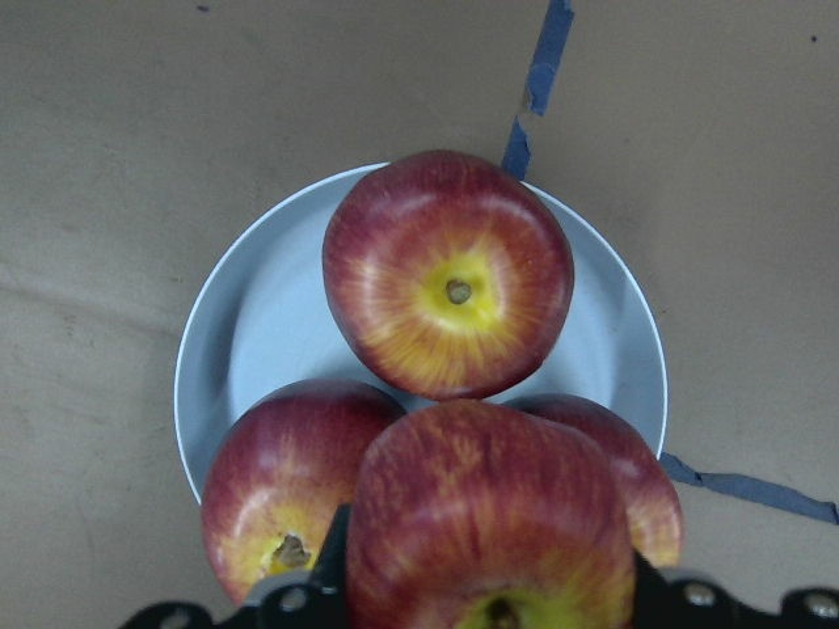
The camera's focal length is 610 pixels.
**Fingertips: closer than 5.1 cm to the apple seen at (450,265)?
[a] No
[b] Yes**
a

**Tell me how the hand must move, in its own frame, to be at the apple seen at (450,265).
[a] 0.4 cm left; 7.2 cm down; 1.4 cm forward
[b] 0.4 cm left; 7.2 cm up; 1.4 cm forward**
b

